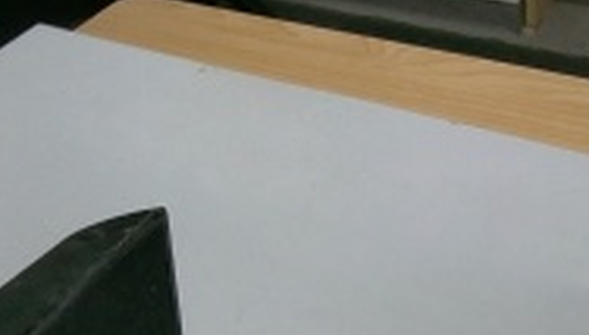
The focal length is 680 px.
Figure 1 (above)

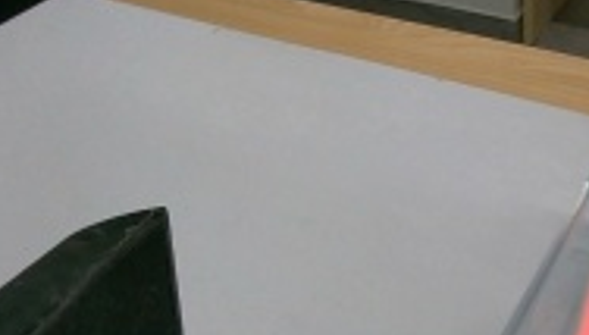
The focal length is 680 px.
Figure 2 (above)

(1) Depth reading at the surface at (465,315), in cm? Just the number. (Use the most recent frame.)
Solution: 31.5
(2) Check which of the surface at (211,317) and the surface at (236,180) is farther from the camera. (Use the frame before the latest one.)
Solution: surface at (236,180)
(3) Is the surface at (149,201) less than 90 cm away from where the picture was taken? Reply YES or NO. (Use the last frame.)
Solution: YES.
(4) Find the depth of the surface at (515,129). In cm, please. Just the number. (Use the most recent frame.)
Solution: 41.3
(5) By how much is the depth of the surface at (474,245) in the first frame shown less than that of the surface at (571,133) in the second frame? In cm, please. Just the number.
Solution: 5.5
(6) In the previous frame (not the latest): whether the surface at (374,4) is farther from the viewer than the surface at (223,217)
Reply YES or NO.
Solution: YES.
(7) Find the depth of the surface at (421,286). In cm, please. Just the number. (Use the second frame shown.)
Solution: 33.4
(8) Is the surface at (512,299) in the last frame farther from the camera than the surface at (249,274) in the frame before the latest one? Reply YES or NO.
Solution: NO.
